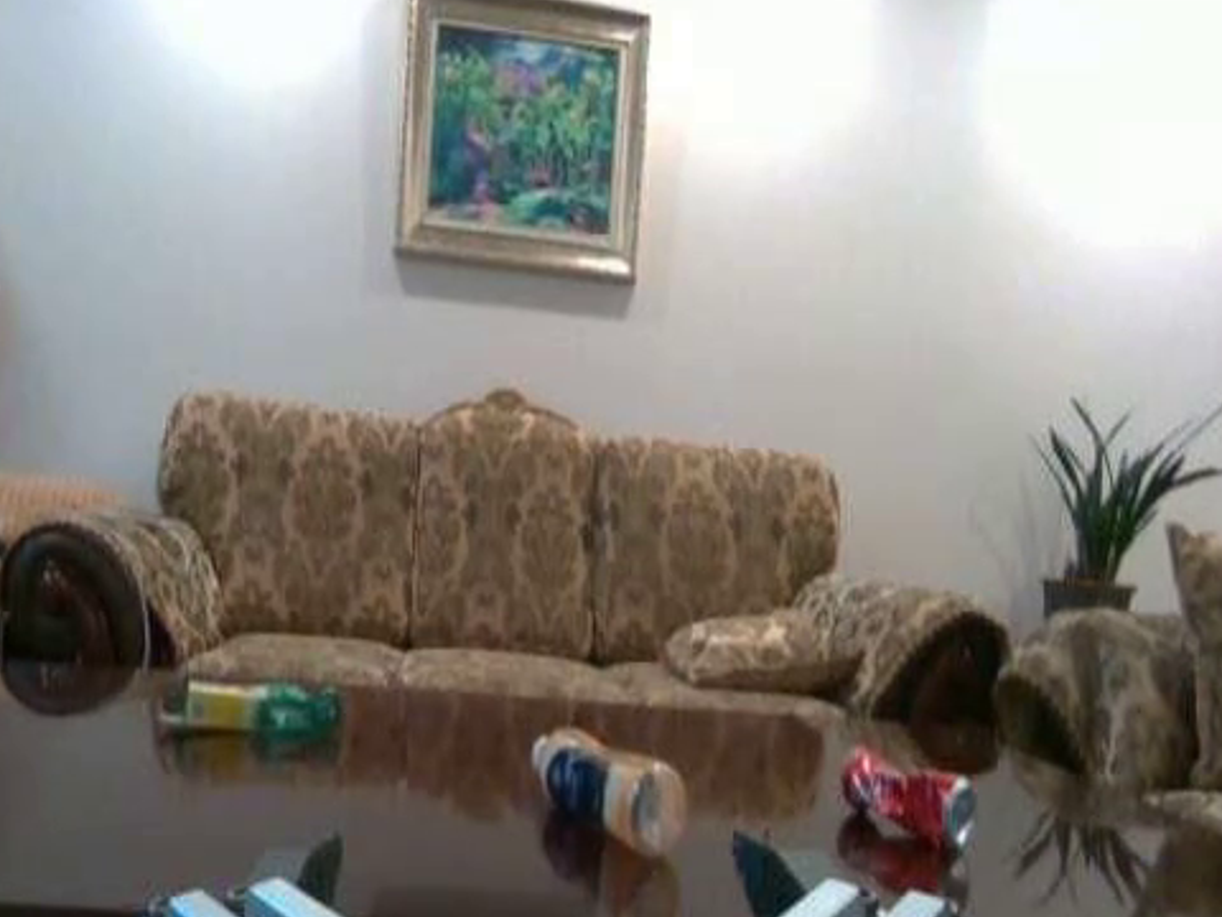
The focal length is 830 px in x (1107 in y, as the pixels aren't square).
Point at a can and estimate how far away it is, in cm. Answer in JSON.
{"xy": [927, 801], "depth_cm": 87.1}
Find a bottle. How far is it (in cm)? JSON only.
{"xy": [627, 793], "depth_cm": 77.1}
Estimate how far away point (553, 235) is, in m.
2.781
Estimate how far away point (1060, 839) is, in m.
0.946
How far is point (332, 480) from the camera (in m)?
2.438
